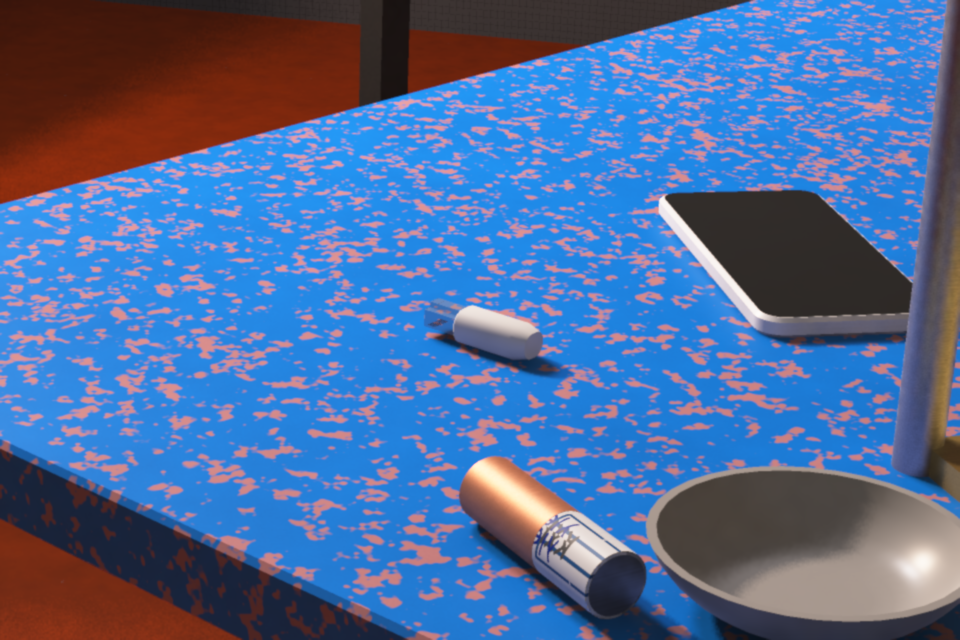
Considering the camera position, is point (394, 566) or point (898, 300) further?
point (898, 300)

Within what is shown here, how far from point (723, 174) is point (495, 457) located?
0.382 meters

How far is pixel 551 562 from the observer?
23.96 inches

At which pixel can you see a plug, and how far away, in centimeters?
(485, 329), 77.8 centimeters

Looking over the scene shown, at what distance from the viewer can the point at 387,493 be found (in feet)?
2.207

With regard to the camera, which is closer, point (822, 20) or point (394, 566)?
point (394, 566)

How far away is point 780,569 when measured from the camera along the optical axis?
627mm

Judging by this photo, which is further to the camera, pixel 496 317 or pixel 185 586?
pixel 496 317

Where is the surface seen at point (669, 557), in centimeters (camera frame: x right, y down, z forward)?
(5.2, 6.6, 59.3)

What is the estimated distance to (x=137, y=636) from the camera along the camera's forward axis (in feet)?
6.550

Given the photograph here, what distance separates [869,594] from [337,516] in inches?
6.38

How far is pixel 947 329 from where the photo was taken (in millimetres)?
681

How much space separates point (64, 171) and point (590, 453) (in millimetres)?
2693

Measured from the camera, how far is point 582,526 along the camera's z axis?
2.002 feet

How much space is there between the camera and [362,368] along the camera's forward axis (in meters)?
0.766

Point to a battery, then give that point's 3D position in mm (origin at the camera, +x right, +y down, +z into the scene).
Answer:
(553, 537), at (21, 62, 611)

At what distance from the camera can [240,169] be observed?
3.211 ft

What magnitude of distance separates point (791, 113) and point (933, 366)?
0.436m

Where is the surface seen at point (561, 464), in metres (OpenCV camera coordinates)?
(0.027, 0.047, 0.698)
